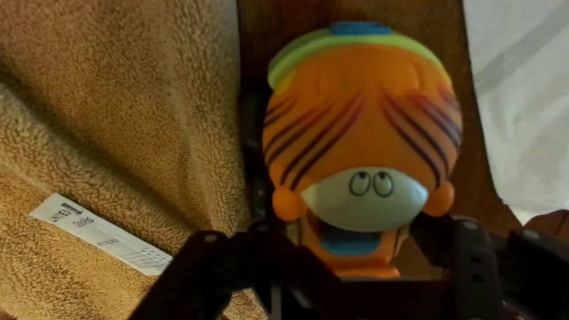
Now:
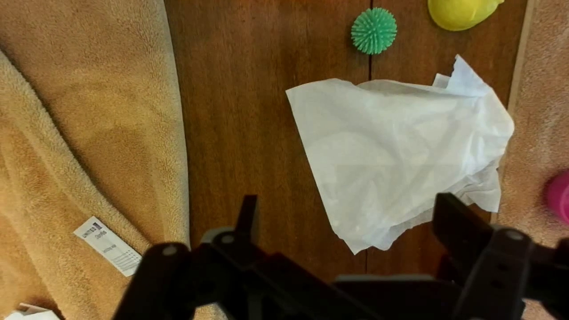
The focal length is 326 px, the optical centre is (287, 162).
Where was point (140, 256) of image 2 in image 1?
[170, 255]
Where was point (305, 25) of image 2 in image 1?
out of view
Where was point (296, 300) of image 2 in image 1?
on the gripper
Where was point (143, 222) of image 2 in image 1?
[165, 190]
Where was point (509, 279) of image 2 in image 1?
on the gripper
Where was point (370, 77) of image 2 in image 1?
out of view
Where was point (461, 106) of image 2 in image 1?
out of view
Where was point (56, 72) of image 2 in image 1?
out of view
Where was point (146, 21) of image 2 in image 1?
out of view
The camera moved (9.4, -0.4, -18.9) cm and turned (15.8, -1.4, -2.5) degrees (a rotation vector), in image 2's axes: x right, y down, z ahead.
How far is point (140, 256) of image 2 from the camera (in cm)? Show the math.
Same point in image 1: (170, 255)
Lens distortion: small
Corrected for the turn = (170, 255) rotated by (-15.8, 1.4, 2.5) degrees = (158, 356)
Parallax in y = 356 − 256 = 100 px
Pixels from centre = 356 − 162 = 194 px
Depth = (focal length × move down − pixels from centre × move ahead) ÷ parallax = (326 × (-0.4) − 194 × (-18.9)) ÷ 100 = (-130.4 − (-3666.6)) ÷ 100 = 3536.2 ÷ 100 = 35.4 cm
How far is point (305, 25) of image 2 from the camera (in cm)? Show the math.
Same point in image 1: out of view, so can't triangulate
Estimated depth ≈ 30.6 cm
